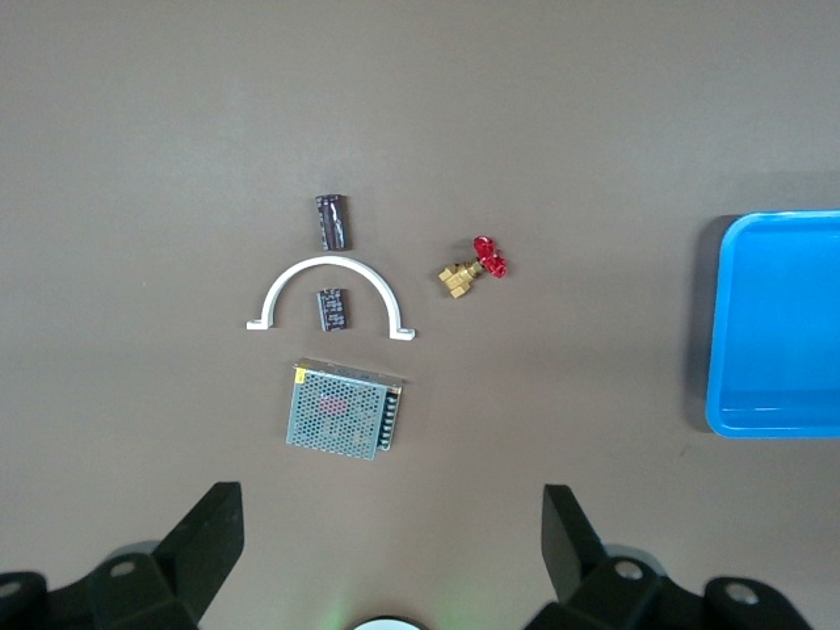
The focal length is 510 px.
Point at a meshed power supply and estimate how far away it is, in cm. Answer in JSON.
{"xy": [343, 414], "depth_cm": 61.1}
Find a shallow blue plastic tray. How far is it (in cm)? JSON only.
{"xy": [775, 370], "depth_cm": 60.9}
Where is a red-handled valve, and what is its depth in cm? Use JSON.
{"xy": [456, 276], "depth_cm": 58.0}
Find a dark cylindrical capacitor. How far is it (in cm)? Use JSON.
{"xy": [331, 204], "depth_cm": 57.8}
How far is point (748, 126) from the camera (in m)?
0.557
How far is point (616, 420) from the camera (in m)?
0.635
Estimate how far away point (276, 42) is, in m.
0.559
